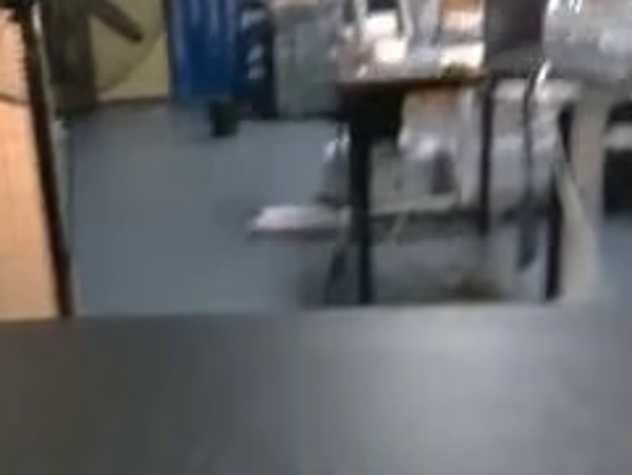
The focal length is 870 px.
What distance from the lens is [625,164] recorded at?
3.91 metres

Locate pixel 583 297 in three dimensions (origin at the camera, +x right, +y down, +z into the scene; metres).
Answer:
(0.495, 0.121, 1.787)

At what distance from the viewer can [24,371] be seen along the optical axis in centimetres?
55.9

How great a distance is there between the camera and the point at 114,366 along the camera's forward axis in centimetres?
56.5

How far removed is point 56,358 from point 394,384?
230 mm

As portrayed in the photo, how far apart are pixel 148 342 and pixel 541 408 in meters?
0.26

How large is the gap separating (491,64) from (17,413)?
130.5 centimetres

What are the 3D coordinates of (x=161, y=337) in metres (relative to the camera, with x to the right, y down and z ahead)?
(-0.111, 0.071, 0.607)

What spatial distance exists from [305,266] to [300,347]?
265.9 centimetres

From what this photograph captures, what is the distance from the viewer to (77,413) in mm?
500

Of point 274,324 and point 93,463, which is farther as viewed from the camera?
point 274,324

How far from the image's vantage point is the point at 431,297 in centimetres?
287.0

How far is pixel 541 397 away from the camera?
0.51 m

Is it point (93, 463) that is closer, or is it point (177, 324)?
point (93, 463)

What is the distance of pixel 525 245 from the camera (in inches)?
133.27

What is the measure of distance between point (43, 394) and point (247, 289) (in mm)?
2494

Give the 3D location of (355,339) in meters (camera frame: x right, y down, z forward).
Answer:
(0.024, 0.069, 0.592)

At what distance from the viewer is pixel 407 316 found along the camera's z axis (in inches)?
24.79

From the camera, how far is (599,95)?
1.55 meters

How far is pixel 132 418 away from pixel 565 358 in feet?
0.86
